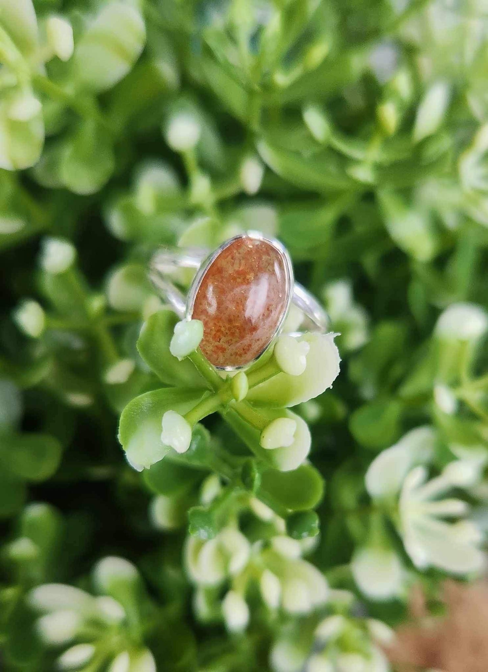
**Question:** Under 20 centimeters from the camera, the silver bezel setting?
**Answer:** yes

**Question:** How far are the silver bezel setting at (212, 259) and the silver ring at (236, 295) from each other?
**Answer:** 0.5 centimeters

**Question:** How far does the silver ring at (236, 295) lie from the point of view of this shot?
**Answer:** 9.5 centimeters

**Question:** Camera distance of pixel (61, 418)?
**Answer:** 12.1 centimeters

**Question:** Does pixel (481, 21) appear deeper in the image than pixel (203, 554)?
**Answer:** yes

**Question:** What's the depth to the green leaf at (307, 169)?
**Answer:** 10.9 centimeters

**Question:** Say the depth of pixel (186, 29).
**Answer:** 11.5 centimeters

